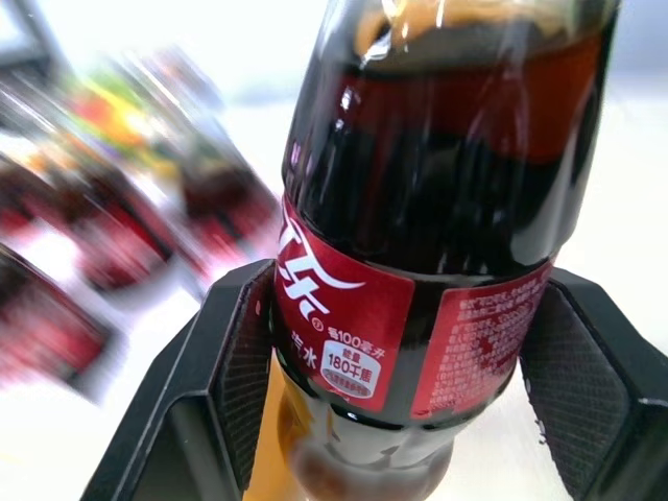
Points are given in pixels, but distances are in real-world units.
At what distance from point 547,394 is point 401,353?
32mm

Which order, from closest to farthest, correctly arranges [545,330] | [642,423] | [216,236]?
1. [642,423]
2. [545,330]
3. [216,236]

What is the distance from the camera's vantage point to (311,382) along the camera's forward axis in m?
0.071

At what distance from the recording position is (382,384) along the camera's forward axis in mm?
65

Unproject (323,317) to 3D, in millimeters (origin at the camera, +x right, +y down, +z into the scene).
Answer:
(-1, 11, 64)

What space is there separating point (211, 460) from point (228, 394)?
0.010 meters

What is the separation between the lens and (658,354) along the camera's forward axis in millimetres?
61

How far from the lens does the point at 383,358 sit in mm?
62

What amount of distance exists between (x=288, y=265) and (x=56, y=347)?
0.188 metres

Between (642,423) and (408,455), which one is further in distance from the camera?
(408,455)

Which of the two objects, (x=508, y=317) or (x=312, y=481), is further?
(x=312, y=481)

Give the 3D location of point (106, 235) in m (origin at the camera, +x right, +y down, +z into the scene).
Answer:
(-0.128, -0.008, 0.235)

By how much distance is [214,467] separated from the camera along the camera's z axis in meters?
0.062

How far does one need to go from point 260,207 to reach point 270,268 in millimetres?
131

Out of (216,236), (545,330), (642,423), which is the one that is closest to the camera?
(642,423)

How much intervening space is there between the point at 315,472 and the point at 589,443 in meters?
0.056

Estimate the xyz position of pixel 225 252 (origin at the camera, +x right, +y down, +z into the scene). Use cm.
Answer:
(-5.1, 0.1, 20.4)

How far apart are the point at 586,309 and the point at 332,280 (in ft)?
0.145

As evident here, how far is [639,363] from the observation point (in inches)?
2.33

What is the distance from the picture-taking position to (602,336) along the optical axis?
64 mm

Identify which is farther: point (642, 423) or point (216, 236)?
point (216, 236)

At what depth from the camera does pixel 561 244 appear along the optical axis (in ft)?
0.203

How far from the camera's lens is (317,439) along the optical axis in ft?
0.284
